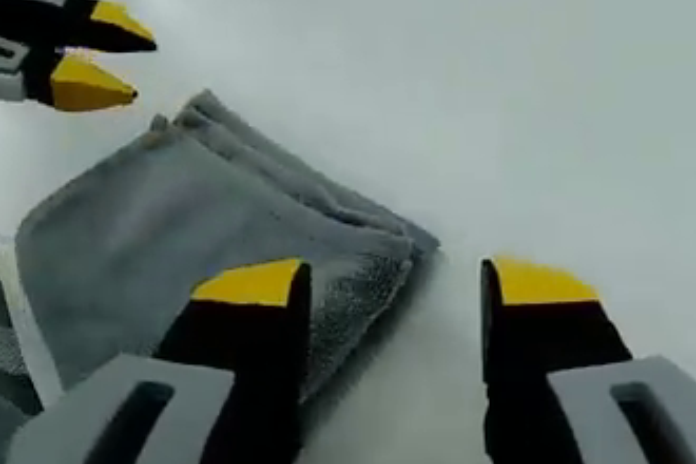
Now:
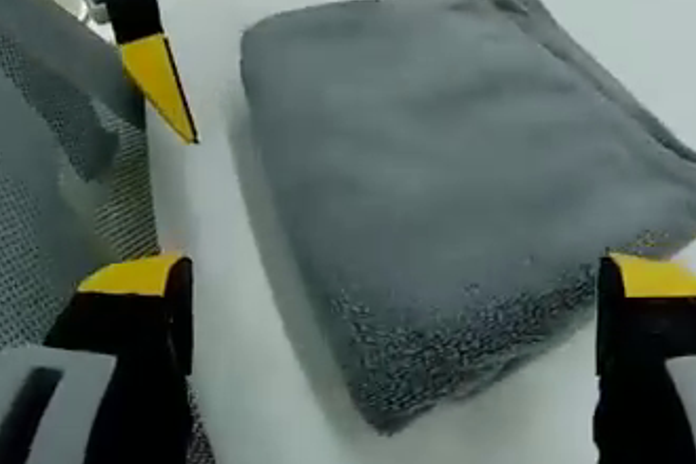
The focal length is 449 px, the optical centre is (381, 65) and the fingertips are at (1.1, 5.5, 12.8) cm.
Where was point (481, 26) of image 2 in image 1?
[169, 156]
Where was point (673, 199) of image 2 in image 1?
[336, 276]
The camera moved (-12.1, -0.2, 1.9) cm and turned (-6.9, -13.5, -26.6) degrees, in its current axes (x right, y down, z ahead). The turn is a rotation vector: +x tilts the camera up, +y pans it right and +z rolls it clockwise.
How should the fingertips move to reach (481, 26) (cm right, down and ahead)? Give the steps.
Match in image 1: (169, 156)
Lens distortion: too large to triangulate
Depth by eye: about 23.3 cm
Right of the camera = (x - centre x) * depth / focal length = (481 - 381) * 23.3 / 449 = 5.2 cm
Down from the camera = (y - centre y) * depth / focal length = (26 - 65) * 23.3 / 449 = -2.0 cm
From the fingertips = (right, down, depth) - fingertips = (5.2, -2.0, 23.3) - (1.1, 5.5, 12.8) = (4.1, -7.5, 10.5) cm
Between the fingers? no
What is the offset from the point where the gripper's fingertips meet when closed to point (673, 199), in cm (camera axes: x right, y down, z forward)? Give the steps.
Match in image 1: (336, 276)
Lens distortion: too large to triangulate
Depth by eye: about 14.0 cm
Right of the camera: about 11.3 cm
Down from the camera: about 5.2 cm
From the fingertips = (right, down, depth) - fingertips = (11.3, 5.2, 14.0) - (1.1, 5.5, 12.8) = (10.2, -0.3, 1.2) cm
Between the fingers? no
